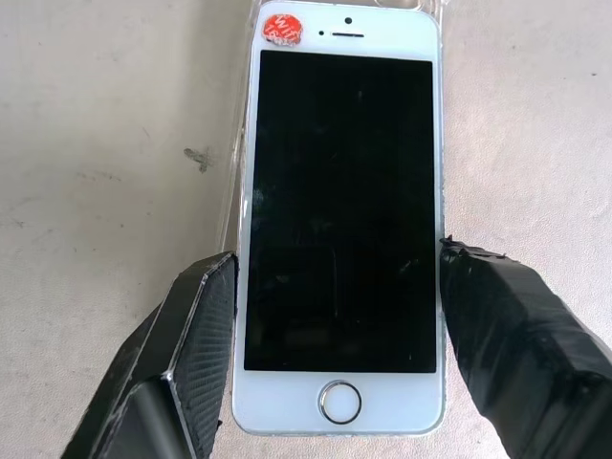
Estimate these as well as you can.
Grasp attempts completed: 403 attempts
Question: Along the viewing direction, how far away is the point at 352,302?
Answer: Approximately 9.4 cm.

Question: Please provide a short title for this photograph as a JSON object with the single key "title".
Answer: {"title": "White Smartphone Between Two Black Gripper Fingers"}

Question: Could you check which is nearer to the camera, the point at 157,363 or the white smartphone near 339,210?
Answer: The point at 157,363 is closer.

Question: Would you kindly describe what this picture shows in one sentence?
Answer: The picture shows a white smartphone with a dark screen lying on a pale surface, with a black gripper finger on either side of its lower half.

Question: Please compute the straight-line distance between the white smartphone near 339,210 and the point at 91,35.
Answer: Somewhere around 9.8 cm.

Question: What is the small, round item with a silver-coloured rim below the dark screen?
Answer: It is the home button of the smartphone.

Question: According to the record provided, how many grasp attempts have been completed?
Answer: The record states that 403 grasp attempts have been completed.

